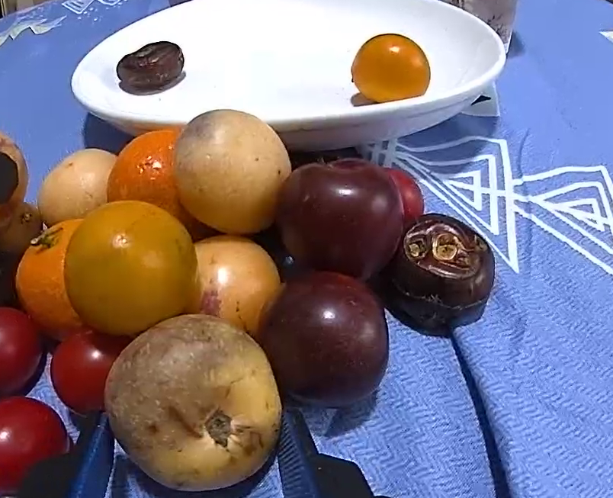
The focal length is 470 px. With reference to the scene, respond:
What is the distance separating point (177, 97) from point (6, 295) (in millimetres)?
160

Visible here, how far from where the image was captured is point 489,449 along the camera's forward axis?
125 mm

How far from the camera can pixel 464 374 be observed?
0.472 ft

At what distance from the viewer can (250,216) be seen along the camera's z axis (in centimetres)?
14.7

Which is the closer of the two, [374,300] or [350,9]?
[374,300]

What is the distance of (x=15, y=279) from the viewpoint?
0.140 metres

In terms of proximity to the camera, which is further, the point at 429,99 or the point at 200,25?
the point at 200,25

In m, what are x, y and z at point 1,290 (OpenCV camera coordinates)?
(-0.113, 0.014, 0.149)

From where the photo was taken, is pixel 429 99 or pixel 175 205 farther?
pixel 429 99

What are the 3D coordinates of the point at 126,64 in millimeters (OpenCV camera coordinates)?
(-105, -117, 259)

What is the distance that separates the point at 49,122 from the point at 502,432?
1.031ft

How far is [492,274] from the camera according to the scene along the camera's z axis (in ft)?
0.496

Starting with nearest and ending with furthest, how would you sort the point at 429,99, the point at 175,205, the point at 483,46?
the point at 175,205 → the point at 429,99 → the point at 483,46

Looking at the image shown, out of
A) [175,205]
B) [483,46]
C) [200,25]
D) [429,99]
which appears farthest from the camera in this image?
[200,25]

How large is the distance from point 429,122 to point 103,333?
15.5cm

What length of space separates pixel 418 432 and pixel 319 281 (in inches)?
2.10

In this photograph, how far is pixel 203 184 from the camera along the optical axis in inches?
5.51

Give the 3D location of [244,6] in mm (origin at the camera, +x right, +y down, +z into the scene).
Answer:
(-40, -198, 344)

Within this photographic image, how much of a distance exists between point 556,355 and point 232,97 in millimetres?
209

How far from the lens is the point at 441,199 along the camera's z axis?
19.9cm

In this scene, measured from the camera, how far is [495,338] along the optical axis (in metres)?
0.148

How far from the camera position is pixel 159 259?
0.115 metres
